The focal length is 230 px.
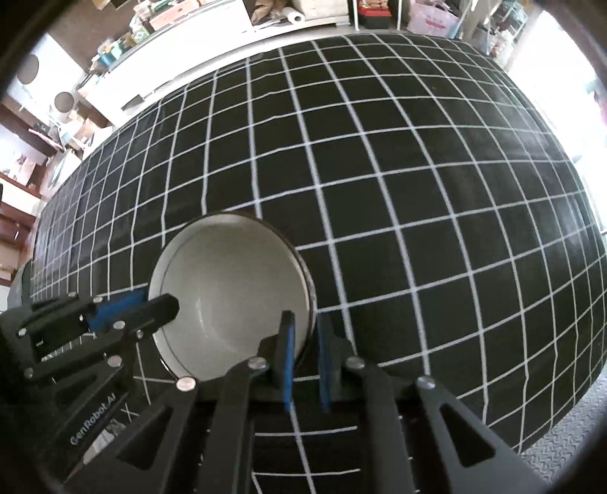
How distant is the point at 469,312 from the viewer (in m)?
0.156

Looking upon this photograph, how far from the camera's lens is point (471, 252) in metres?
0.166

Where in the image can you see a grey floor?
(561, 429)

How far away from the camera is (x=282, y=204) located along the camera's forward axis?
0.203m

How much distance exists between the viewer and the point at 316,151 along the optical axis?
20.9 cm

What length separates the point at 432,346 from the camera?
0.156m

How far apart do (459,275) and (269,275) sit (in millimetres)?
154

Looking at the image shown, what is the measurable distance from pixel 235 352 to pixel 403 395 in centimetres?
11.4

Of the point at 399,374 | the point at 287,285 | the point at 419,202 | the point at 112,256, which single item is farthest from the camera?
the point at 112,256

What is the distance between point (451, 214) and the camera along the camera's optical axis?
6.91 inches

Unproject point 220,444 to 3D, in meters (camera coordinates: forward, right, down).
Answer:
(0.041, -0.021, 0.047)

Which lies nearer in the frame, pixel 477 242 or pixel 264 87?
pixel 477 242

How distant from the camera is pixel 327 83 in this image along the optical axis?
0.229 m

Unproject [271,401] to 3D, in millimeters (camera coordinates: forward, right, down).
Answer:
(64, -11, 47)

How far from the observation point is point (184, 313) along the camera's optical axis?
146 mm

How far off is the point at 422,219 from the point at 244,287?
5.99 inches

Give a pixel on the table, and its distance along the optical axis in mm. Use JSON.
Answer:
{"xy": [417, 171], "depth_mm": 189}

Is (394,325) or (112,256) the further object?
(112,256)

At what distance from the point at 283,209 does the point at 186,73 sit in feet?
5.228
